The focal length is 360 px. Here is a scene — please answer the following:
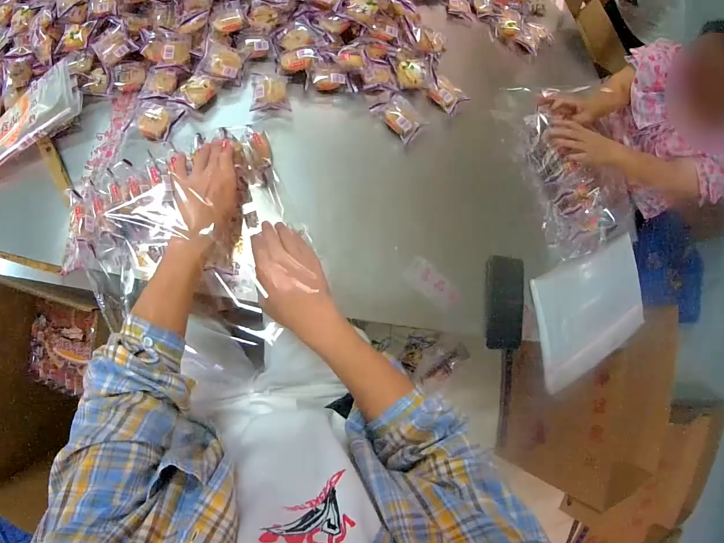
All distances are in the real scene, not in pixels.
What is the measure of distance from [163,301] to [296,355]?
243mm

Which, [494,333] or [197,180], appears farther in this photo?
[494,333]

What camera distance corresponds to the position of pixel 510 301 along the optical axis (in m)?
0.610

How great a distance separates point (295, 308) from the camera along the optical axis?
0.407 meters

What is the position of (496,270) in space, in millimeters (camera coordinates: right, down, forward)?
(246, 0, 612)

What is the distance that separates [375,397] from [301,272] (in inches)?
6.88

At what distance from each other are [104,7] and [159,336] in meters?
0.595

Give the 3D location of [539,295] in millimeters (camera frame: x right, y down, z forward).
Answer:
(346, 48, 622)

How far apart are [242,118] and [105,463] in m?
0.552

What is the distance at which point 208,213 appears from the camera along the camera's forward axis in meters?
0.405

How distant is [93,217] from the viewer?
1.310ft

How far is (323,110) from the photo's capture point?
0.594 meters

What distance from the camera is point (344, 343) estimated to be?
1.310ft

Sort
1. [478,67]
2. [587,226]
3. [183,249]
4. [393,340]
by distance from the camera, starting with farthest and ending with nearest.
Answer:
[393,340] > [478,67] > [587,226] > [183,249]

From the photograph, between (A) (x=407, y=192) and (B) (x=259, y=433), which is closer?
(B) (x=259, y=433)

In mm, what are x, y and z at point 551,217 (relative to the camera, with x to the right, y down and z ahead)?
(407, -108, 670)

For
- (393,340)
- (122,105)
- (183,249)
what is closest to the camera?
(183,249)

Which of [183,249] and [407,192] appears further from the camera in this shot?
[407,192]

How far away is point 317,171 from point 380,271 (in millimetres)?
195

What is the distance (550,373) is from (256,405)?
1.859 feet

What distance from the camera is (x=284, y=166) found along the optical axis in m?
0.565

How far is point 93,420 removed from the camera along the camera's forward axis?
0.240 meters

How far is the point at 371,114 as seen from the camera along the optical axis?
0.605m
